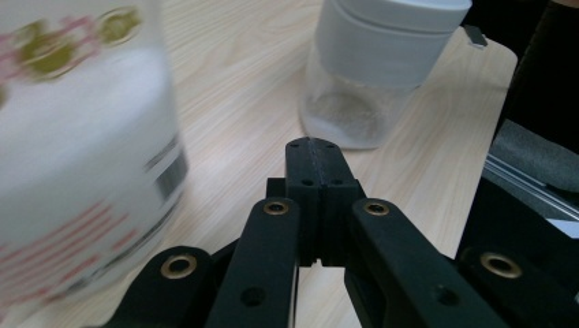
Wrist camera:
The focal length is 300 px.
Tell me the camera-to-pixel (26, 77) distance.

roughly 0.074 m

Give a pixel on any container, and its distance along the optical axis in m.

(374, 75), 0.184 m

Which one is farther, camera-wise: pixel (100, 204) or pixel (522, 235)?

pixel (522, 235)

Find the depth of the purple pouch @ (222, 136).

can't see any purple pouch

